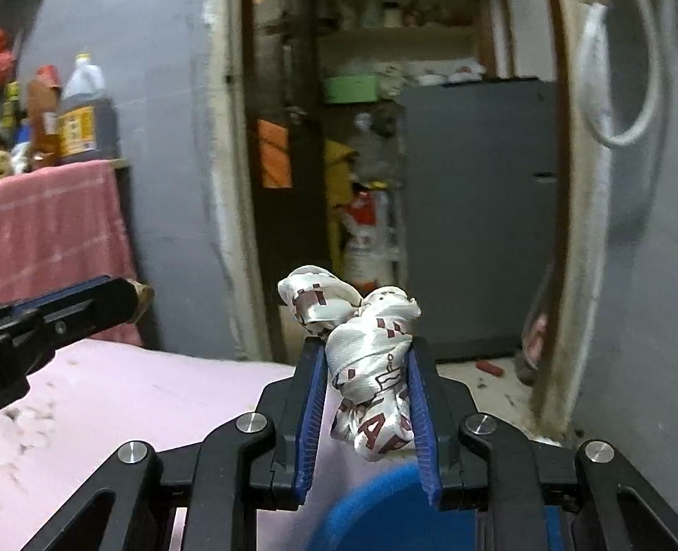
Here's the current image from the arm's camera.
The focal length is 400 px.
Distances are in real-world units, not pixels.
* **the spot at pixel (467,429) distance from the spot at pixel (194,111):** 78 centimeters
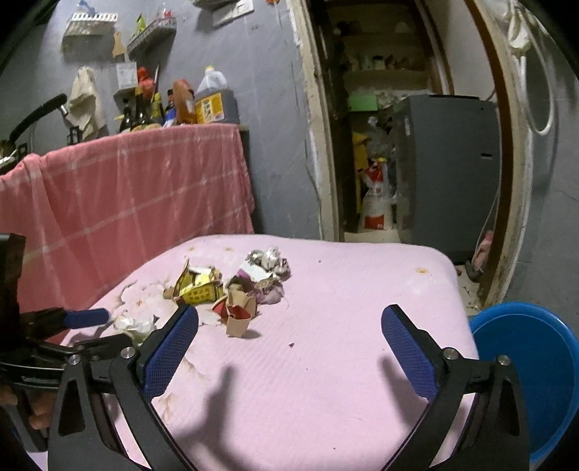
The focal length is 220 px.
* **the spot at pixel (324,320) distance from the spot at pixel (201,91):** 77 centimeters
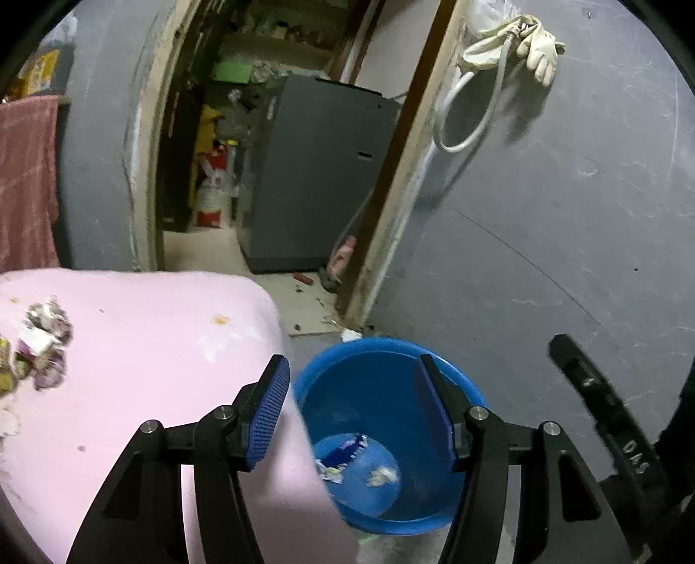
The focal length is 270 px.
* **the spot at pixel (164,413) distance from the spot at pixel (242,275):** 107 centimeters
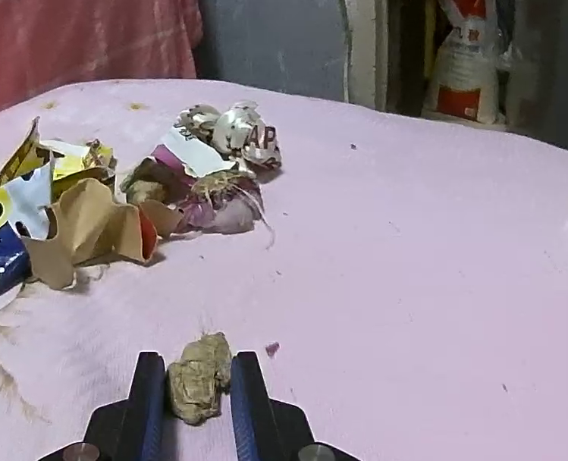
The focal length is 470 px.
* **the spot at pixel (346,57) distance from the spot at pixel (159,95):** 42 centimeters
